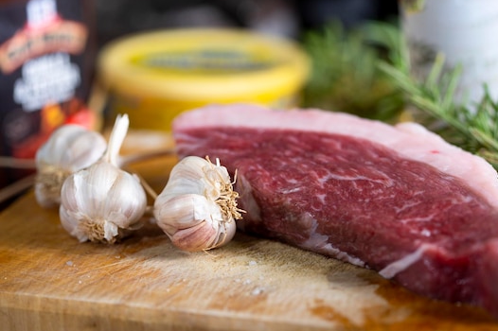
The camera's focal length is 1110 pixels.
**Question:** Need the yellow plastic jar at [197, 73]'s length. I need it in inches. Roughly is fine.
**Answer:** 5 inches

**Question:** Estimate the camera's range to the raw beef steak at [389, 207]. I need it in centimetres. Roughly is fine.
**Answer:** 44 centimetres

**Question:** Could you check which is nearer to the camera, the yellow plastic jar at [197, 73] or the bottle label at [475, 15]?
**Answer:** the bottle label

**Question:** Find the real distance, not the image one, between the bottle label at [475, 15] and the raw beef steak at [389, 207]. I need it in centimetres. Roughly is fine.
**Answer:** 15 centimetres

